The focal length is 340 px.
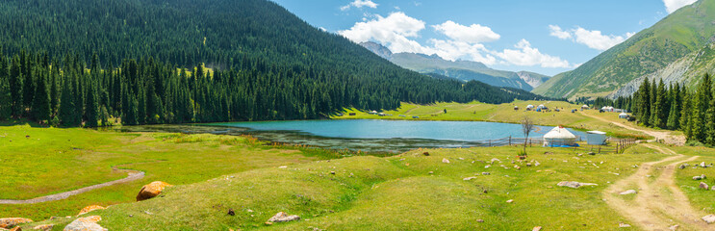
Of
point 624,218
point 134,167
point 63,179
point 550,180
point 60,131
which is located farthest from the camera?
point 60,131

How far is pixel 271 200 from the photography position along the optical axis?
69.1 ft

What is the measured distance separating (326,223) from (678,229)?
1593 centimetres

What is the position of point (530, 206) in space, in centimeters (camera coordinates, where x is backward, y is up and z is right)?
(-2056, -554, 1054)

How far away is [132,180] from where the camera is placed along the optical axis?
113 ft

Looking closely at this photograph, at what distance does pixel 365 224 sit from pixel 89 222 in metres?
12.3

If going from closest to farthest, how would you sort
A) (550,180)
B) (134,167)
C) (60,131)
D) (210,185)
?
1. (210,185)
2. (550,180)
3. (134,167)
4. (60,131)

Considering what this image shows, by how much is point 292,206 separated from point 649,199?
21.4 meters

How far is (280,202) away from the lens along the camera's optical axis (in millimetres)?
21031

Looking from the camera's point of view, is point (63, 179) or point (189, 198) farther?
point (63, 179)

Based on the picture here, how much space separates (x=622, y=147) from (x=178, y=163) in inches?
2852

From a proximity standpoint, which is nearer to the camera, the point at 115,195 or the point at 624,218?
the point at 624,218

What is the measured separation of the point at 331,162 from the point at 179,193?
63.4 feet

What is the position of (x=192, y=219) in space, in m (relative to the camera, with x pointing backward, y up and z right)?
(-16.80, -5.19, -8.18)

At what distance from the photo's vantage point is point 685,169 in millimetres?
28375

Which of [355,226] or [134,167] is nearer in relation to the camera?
[355,226]

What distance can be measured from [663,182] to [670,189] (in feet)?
9.04

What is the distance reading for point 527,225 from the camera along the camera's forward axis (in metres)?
17.7

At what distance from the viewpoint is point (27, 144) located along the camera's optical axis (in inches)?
1919

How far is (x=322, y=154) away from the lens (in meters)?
60.2

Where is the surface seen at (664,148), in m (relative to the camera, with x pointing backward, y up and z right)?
(-55.09, -5.42, 50.07)

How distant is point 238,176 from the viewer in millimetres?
27172

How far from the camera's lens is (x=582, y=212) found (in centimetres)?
1822
